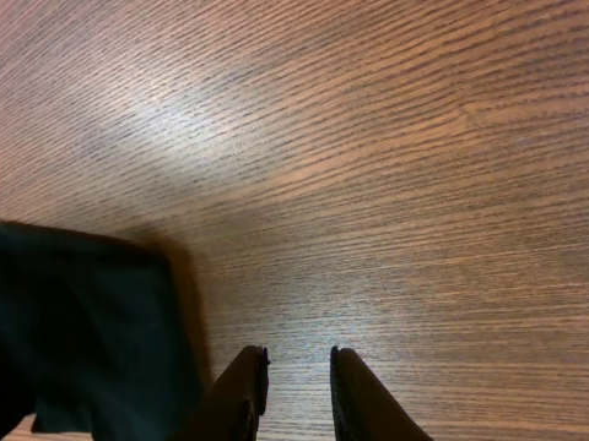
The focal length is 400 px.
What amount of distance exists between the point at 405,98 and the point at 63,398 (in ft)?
0.785

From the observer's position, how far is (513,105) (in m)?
0.128

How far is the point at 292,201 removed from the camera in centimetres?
17.1

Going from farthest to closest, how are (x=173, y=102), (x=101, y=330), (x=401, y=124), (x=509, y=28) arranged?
(x=101, y=330) → (x=173, y=102) → (x=401, y=124) → (x=509, y=28)

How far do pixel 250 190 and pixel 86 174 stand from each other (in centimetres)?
10.2

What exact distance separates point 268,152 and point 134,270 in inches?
3.79

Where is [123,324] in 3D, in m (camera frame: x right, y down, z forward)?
(-0.088, 0.053, 0.205)

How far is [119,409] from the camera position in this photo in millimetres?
216

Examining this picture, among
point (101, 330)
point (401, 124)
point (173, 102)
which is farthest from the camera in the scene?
point (101, 330)

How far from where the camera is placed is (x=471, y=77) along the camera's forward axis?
13.0 centimetres

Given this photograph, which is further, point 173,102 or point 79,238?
point 79,238

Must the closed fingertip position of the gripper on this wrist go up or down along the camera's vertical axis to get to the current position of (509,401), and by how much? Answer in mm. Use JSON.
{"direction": "down", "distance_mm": 40}

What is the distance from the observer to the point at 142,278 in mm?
203

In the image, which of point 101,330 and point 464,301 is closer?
point 464,301

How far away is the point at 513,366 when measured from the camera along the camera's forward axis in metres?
0.157

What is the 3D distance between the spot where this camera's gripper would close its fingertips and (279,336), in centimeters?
10.8

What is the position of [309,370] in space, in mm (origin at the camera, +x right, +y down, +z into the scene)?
(8, 75, 199)

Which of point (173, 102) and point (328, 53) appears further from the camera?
point (173, 102)

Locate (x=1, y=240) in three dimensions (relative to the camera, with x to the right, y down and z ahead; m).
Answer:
(-0.167, 0.012, 0.227)

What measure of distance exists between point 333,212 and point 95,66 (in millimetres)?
134

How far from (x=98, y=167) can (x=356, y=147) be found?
5.49 inches

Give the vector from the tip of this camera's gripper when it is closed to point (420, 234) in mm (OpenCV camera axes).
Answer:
(48, -29, 59)

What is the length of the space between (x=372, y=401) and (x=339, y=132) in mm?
109

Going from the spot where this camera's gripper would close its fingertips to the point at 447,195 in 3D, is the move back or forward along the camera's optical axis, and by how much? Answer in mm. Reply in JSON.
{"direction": "forward", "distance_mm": 51}

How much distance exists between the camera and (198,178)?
0.614ft

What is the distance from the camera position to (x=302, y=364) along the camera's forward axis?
199 millimetres

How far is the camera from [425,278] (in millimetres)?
159
